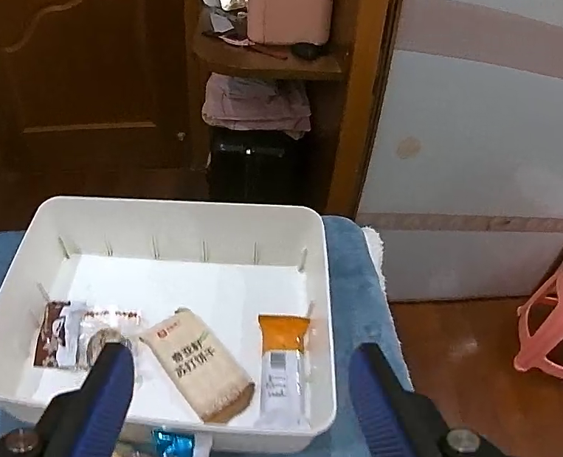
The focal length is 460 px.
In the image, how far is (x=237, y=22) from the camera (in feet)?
3.243

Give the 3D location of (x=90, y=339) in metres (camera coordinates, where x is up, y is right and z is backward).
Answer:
(-0.114, -0.193, -0.421)

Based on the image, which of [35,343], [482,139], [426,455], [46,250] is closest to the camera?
[426,455]

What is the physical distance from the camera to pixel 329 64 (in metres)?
0.869

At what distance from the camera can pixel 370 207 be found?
1.053 metres

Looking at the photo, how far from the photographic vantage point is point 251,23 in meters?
0.881

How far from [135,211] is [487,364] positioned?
114.5 centimetres

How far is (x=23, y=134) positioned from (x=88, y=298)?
4.520 feet

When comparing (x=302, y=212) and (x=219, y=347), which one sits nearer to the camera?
(x=219, y=347)

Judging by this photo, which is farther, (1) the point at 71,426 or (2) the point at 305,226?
(2) the point at 305,226

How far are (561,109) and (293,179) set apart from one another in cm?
73.9

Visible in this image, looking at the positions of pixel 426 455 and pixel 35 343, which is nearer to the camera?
pixel 426 455

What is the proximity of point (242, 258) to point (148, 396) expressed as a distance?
7.63 inches

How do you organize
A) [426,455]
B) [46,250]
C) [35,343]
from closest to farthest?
1. [426,455]
2. [35,343]
3. [46,250]

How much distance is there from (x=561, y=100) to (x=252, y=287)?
0.833m

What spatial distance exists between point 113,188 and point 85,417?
1626 millimetres

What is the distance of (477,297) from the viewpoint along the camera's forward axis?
1.366m

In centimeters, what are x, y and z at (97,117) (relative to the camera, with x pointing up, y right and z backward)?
(41.0, -66.6, -152.1)

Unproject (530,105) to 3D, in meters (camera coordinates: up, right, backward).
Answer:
(0.268, 0.555, -0.862)

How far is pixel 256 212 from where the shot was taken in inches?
18.93

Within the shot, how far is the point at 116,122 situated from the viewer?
60.76 inches

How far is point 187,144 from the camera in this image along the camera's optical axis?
1623mm

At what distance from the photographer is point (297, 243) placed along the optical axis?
0.507 meters
